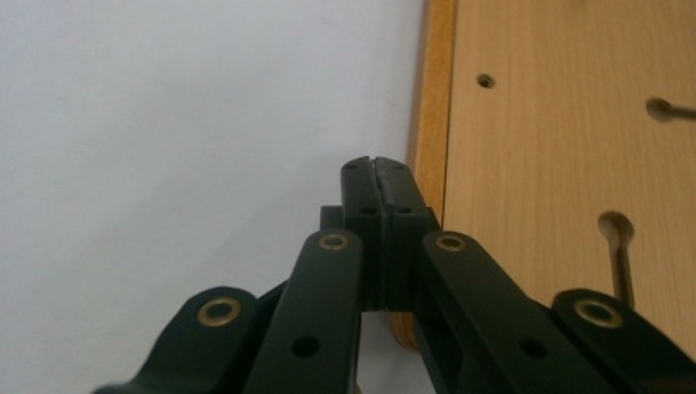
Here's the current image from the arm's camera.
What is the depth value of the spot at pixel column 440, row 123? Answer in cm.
12.0 centimeters.
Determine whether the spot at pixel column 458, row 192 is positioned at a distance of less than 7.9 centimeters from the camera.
No.
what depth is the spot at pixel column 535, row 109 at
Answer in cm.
12.9 centimeters.
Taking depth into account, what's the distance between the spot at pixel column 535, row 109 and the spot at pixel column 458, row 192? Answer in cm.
4.9 centimeters.
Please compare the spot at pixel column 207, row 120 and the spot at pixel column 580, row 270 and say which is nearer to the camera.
The spot at pixel column 580, row 270.
